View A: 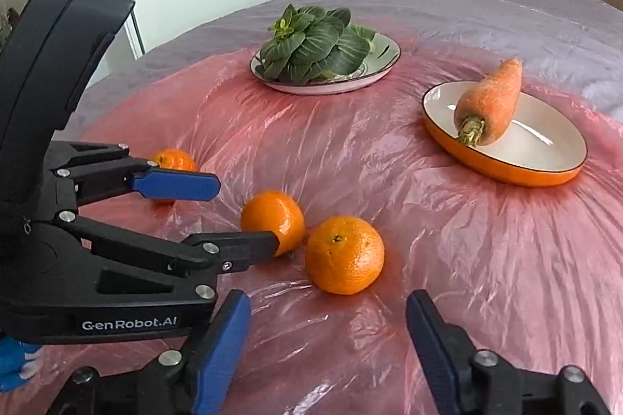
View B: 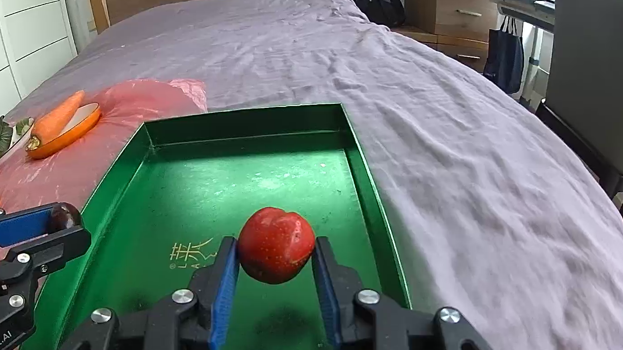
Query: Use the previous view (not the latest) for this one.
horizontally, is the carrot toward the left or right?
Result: right
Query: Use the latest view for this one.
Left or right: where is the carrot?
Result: left
